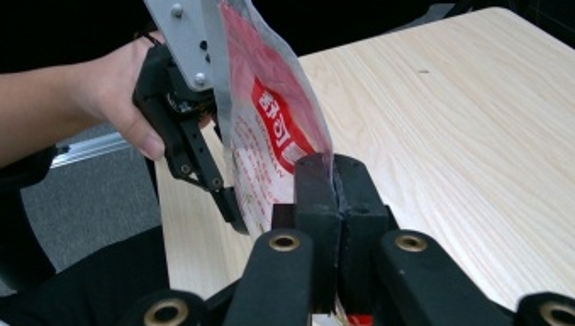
Question: Quick check: how far is the point at <124, 133> from the point at <540, 241> (meters)? Number only.
Answer: 0.363

Question: Which sits further from the lens, the point at <540, 241> or the point at <124, 133>?
Answer: point at <540, 241>

Question: Quick sanity check: the point at <66, 151> more than 3 meters out from the camera? Yes or no?
Answer: no

Question: Depth estimate for the point at <312, 67>, please. Report lengths in meters. Number only.
Answer: 0.539

Question: How far is the point at <509, 174> from me, looking through this camera (meters)? Number only.
Answer: 0.385

Question: For this image, determine the depth of the point at <133, 67>. Report lengths in meters. Number only.
Answer: 0.245

